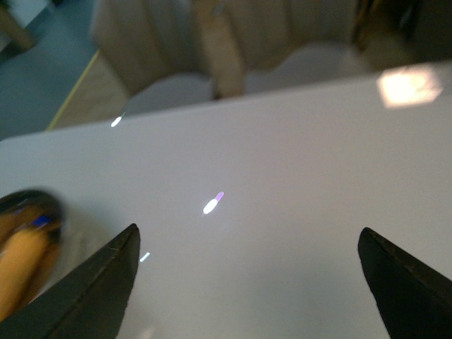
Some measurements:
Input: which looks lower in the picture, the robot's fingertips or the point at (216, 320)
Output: The point at (216, 320) is lower in the picture.
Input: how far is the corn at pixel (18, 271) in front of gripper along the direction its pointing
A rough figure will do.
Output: 20 cm in the pointing direction.
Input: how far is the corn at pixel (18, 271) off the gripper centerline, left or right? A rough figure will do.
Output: Something like 31 cm left.
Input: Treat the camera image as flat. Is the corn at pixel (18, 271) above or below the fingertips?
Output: In the camera image, the corn at pixel (18, 271) is below the fingertips.
